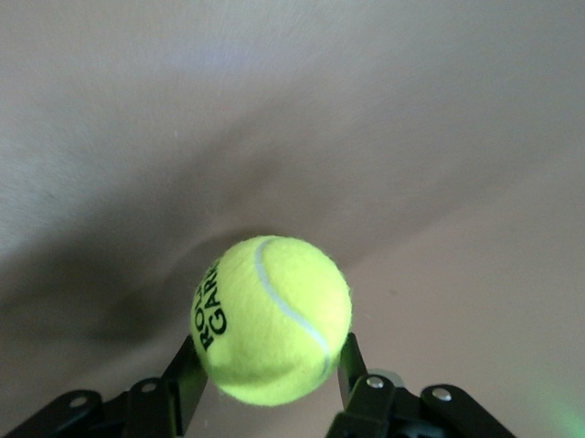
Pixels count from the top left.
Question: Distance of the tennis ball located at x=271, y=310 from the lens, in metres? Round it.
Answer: 0.13 m

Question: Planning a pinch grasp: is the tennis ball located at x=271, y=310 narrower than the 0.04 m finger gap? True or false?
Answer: false

